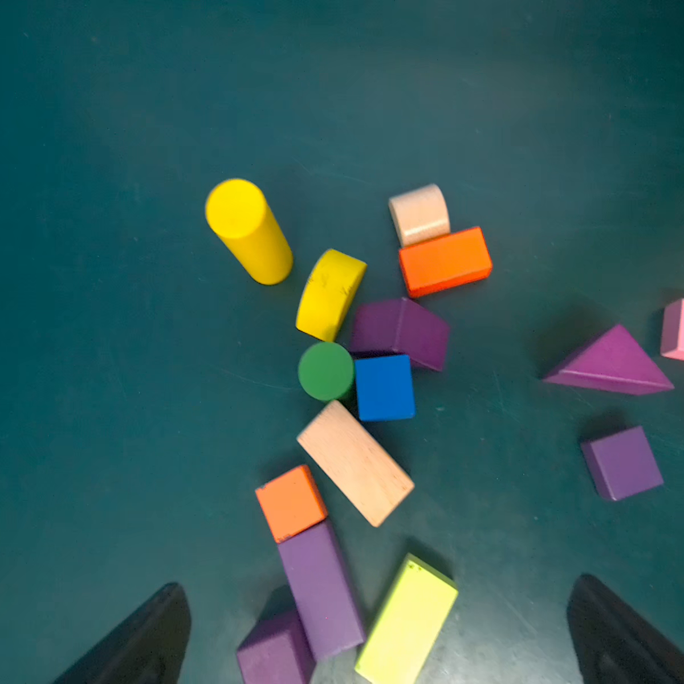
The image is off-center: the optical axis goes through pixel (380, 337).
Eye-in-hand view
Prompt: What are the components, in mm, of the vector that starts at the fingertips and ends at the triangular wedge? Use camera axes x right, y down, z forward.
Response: [120, -54, 102]

